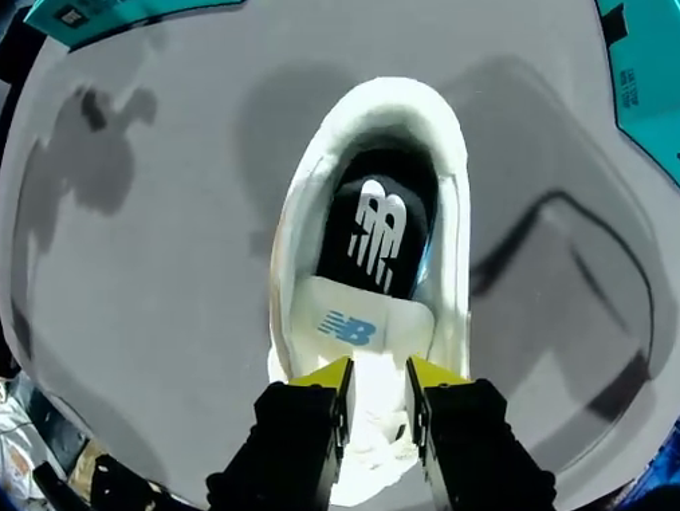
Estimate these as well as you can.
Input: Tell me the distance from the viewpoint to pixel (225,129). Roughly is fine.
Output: 8 inches
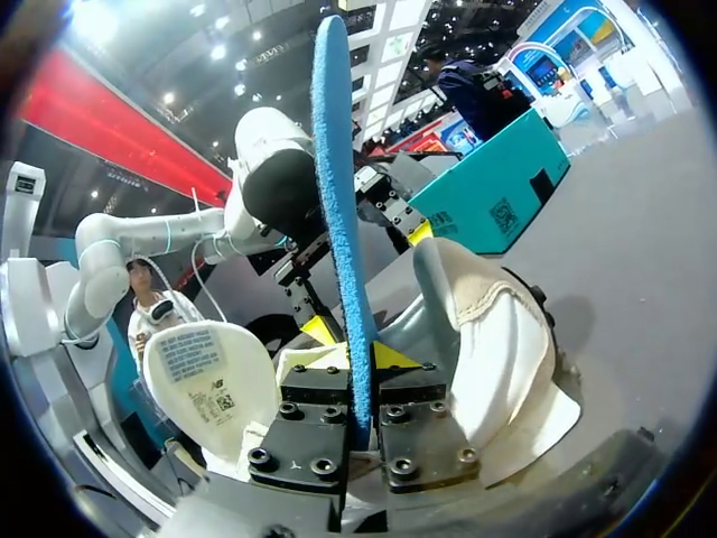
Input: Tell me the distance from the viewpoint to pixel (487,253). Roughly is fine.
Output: 13 inches
